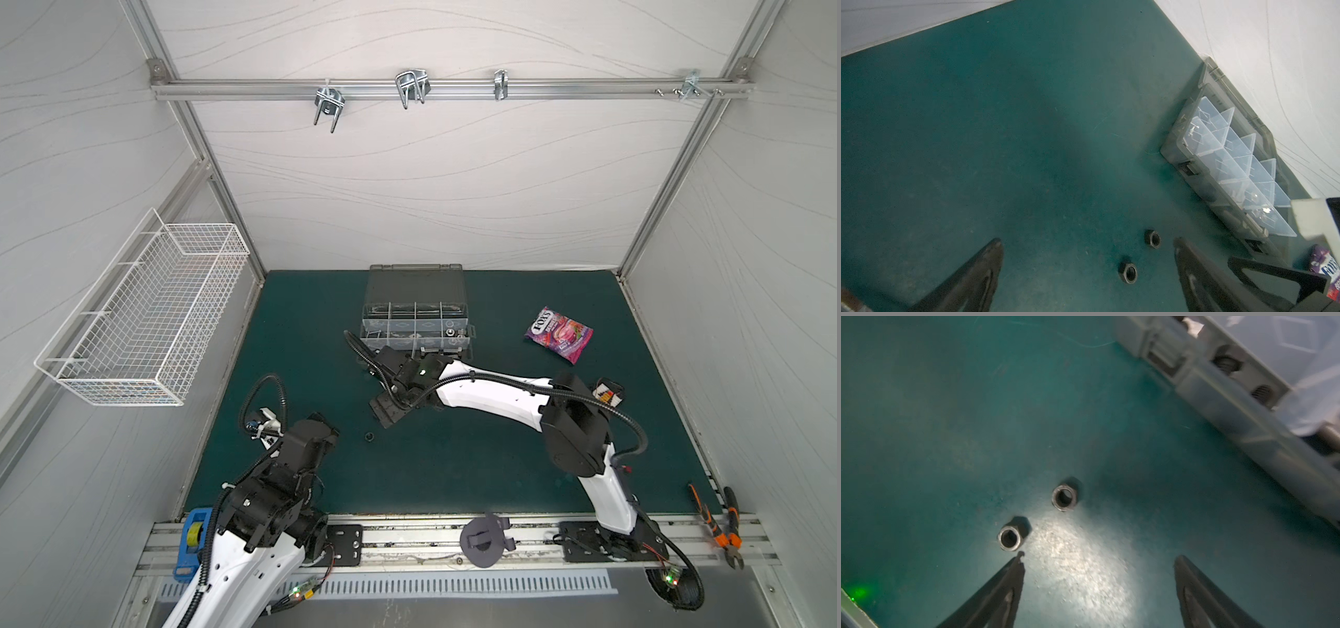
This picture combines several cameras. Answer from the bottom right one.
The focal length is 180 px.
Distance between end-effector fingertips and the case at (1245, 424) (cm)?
13.4
